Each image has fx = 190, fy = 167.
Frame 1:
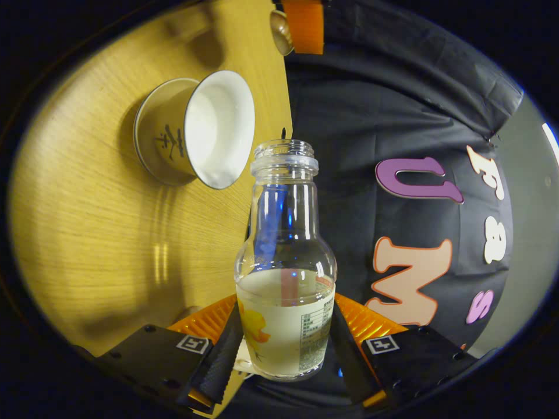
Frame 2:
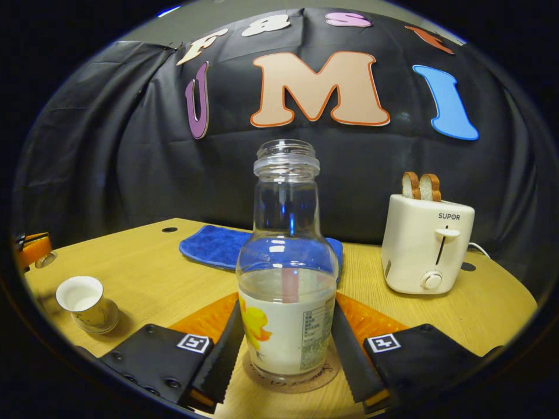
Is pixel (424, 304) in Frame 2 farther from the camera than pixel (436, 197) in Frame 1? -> no
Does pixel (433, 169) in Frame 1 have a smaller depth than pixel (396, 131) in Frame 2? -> no
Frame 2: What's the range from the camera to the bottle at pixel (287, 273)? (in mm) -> 93mm
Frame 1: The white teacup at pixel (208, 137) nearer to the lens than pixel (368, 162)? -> yes
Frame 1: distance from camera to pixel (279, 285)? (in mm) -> 88mm
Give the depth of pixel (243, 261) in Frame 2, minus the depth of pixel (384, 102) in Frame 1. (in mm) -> -459mm
